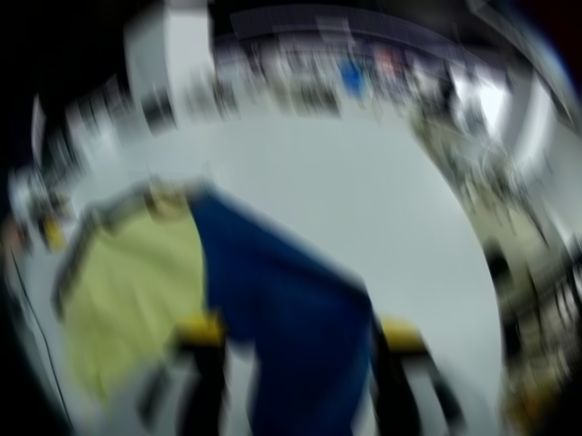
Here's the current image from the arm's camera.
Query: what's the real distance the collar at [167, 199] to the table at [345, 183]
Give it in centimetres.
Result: About 30.4 centimeters.
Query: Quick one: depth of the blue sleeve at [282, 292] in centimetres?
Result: About 17.0 centimeters.
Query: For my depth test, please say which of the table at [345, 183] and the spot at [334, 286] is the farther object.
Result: The table at [345, 183].
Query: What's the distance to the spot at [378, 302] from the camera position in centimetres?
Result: About 16.8 centimeters.
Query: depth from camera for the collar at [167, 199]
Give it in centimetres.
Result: About 26.9 centimeters.
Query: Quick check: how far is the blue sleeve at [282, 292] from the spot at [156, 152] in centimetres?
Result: About 59.4 centimeters.
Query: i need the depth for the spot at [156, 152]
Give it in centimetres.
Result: About 44.1 centimeters.
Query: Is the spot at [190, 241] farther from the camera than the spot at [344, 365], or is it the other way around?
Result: The spot at [190, 241].
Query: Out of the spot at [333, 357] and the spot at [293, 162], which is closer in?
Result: The spot at [333, 357].
